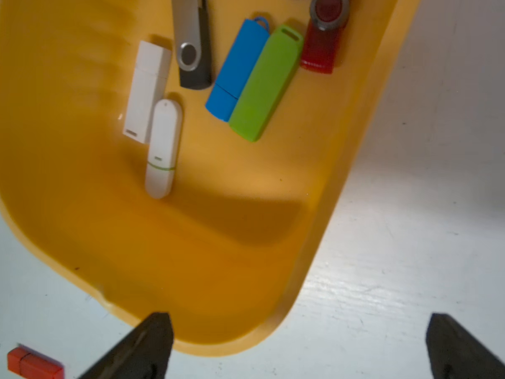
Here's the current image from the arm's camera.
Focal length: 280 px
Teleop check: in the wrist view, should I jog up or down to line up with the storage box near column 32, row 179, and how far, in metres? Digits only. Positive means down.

-0.023

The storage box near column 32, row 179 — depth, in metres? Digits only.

0.136

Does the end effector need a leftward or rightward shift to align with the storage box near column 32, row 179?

left

